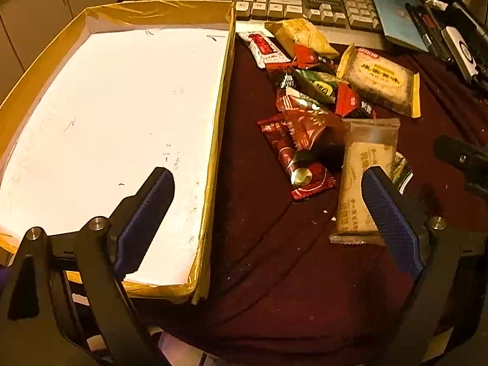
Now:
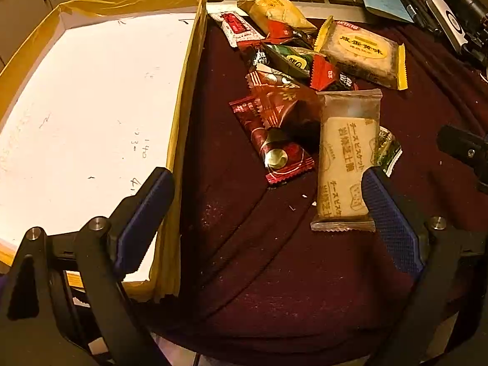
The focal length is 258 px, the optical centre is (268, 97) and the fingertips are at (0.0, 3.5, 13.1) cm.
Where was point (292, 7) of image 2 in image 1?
[317, 33]
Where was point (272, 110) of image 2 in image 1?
[303, 134]
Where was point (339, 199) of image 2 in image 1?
[357, 215]
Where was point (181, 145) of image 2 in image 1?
[215, 160]
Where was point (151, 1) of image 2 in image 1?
[179, 14]
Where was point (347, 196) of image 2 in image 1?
[364, 213]
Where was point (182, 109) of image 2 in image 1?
[218, 127]
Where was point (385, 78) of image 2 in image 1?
[400, 105]
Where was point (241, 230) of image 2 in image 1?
[266, 239]
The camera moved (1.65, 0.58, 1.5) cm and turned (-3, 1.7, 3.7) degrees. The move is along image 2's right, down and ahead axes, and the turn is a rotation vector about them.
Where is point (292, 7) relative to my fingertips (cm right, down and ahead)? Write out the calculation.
Same point in image 1: (317, 33)
Lens distortion: too large to triangulate
Estimated depth ≈ 27.3 cm
Right of the camera ≈ 2.7 cm
Down from the camera ≈ -10.0 cm
Offset = (right, down, depth) - fingertips = (2.7, -10.0, 27.3) - (0.0, 3.5, 13.1) = (2.7, -13.5, 14.2) cm
Between the fingers? no
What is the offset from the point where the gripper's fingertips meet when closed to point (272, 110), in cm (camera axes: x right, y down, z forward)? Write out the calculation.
Same point in image 1: (303, 134)
Lens distortion: small
Without the rotation = (303, 134) rotated by (3, -1.7, -3.7) degrees = (297, 118)
Parallax in x = 297 - 272 = 25 px
Pixels from centre = 297 - 268 = 29 px
Depth = (focal length * move right - pixels from centre * move ahead) / parallax = (258 * 1.65 - 29 * 1.5) / 25 = (425.7 - 43.5) / 25 = 382.2 / 25 = 15.3 cm
Right of the camera = (x - centre x) * depth / focal length = (272 - 268) * 15.3 / 258 = 0.2 cm
Down from the camera = (y - centre y) * depth / focal length = (110 - 97) * 15.3 / 258 = 0.8 cm
Offset = (right, down, depth) - fingertips = (0.2, 0.8, 15.3) - (0.0, 3.5, 13.1) = (0.2, -2.7, 2.2) cm
Between the fingers? no
